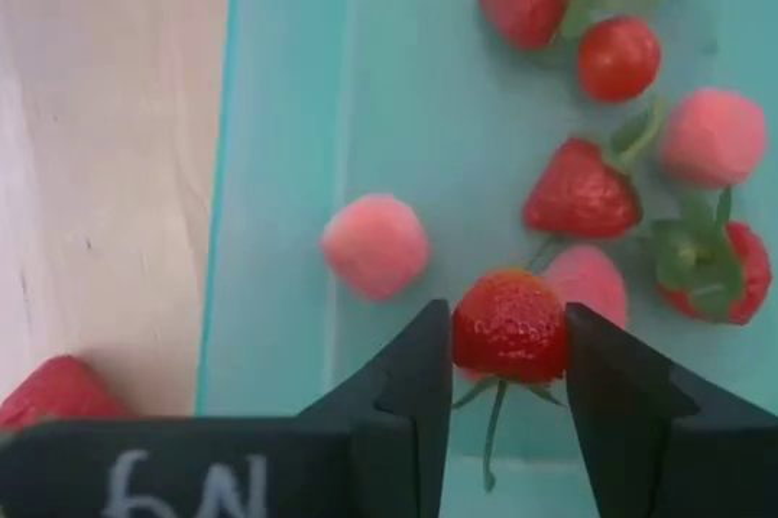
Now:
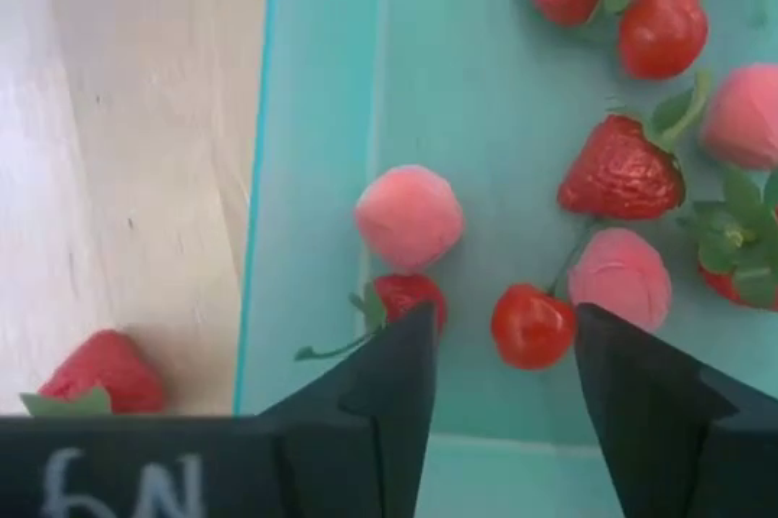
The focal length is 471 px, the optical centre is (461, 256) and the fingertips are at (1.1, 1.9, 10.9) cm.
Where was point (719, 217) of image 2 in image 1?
[674, 236]
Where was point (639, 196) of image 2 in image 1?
[599, 216]
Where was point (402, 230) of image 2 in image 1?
[369, 261]
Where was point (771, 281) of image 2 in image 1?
[725, 296]
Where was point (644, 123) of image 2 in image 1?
[602, 147]
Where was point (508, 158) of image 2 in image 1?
[474, 179]
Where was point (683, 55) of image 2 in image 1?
[638, 80]
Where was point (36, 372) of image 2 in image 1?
out of view
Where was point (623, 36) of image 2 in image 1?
[583, 62]
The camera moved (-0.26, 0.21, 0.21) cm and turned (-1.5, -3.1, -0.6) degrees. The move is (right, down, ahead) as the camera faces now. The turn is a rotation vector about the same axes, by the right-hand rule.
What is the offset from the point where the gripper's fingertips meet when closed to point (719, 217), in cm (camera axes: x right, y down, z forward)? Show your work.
In image 1: (674, 236)
Lens distortion: small
Without the rotation = (674, 236) rotated by (1.5, 3.1, 0.6) degrees = (706, 225)
Shift in x = 706 - 719 = -13 px
Pixels from centre = 706 - 461 = 245 px
Depth = (focal length × move right - pixels from centre × move ahead) / shift = (471 × (-0.26) - 245 × 0.21) / (-13) = (-122.46 - 51.45) / (-13) = -173.91 / (-13) = 13.4 cm
Right of the camera = (x - centre x) × depth / focal length = (719 - 461) × 13.4 / 471 = 7.3 cm
Down from the camera = (y - centre y) × depth / focal length = (217 - 256) × 13.4 / 471 = -1.1 cm
Offset = (right, down, depth) - fingertips = (7.3, -1.1, 13.4) - (1.1, 1.9, 10.9) = (6.2, -3.0, 2.5) cm
Would the fingertips close on that exact spot? no
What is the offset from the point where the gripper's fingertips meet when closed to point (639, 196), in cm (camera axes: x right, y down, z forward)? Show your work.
In image 1: (599, 216)
Lens distortion: small, but the shift is too small to rely on once the turn is undone
Depth ≈ 13.2 cm
Right of the camera = (x - centre x) × depth / focal length = (639 - 461) × 13.2 / 471 = 5.0 cm
Down from the camera = (y - centre y) × depth / focal length = (196 - 256) × 13.2 / 471 = -1.7 cm
Offset = (right, down, depth) - fingertips = (5.0, -1.7, 13.2) - (1.1, 1.9, 10.9) = (3.9, -3.6, 2.3) cm
Would the fingertips close on that exact spot? no
